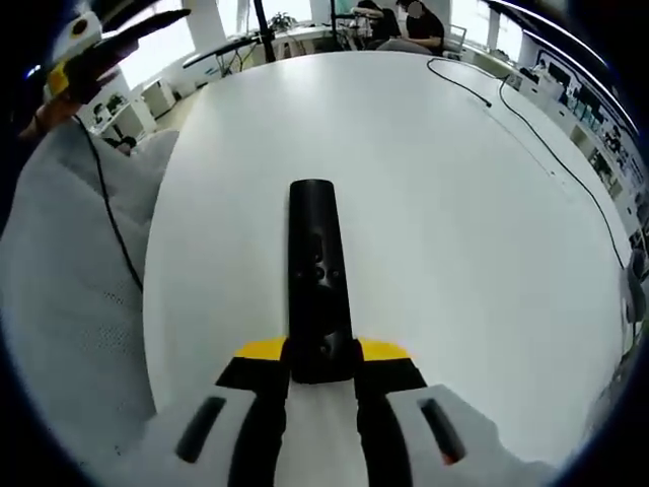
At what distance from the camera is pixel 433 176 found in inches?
7.20

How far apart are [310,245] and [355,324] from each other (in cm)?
6.0

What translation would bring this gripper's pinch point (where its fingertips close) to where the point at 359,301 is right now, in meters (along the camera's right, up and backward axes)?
(0.013, 0.016, -0.007)

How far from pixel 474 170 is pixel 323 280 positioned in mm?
204

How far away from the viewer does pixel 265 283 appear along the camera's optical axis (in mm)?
148

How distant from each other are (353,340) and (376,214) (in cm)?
10.0

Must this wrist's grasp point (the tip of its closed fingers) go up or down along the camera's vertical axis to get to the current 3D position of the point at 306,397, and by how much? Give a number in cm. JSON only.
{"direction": "down", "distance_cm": 4.1}

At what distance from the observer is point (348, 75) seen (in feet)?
1.133

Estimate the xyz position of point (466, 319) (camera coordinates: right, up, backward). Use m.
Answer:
(0.102, -0.054, -0.118)

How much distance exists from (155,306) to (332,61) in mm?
649

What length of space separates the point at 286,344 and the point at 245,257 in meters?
0.085

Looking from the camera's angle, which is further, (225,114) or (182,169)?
(225,114)

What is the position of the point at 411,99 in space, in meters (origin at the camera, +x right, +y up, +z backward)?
(0.146, 0.235, -0.271)

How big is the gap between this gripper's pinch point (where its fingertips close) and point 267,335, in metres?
0.048

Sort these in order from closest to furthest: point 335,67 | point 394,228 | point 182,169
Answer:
point 394,228
point 182,169
point 335,67

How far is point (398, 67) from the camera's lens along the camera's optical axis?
1.258ft

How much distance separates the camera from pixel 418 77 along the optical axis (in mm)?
341

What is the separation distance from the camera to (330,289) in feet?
0.424

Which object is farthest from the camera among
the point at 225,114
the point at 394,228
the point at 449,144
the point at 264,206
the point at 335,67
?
the point at 335,67

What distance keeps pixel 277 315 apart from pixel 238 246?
6.6 cm

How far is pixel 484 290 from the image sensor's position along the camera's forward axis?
0.125 meters

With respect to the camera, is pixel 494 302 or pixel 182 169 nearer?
pixel 494 302

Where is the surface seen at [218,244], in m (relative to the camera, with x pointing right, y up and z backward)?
(-0.089, -0.001, -0.168)

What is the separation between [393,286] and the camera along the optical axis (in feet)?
0.450

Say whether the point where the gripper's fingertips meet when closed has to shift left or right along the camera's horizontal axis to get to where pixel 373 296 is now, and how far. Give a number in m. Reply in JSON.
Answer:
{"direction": "right", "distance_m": 0.023}

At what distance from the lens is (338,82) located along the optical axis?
1.058 ft
